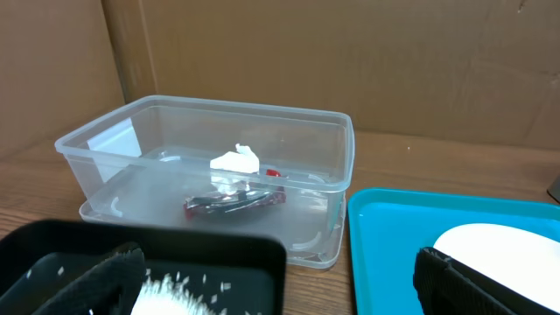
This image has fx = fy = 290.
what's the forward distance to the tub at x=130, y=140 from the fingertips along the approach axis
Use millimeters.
307 millimeters forward.
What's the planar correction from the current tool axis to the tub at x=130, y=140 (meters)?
You'd move 0.217 meters to the left and 0.084 meters down.
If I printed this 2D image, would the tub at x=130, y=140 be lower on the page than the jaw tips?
No.
